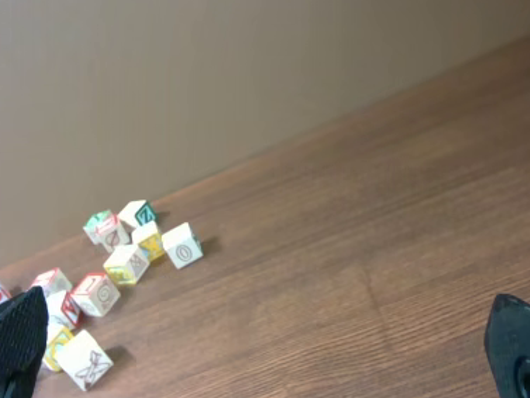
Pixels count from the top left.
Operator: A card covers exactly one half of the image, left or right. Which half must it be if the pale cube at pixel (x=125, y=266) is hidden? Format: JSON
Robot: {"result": "left"}
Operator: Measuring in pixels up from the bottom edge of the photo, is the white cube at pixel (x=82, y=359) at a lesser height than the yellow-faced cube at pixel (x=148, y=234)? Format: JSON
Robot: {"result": "yes"}
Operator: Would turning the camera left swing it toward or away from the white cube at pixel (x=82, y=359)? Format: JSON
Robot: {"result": "toward"}
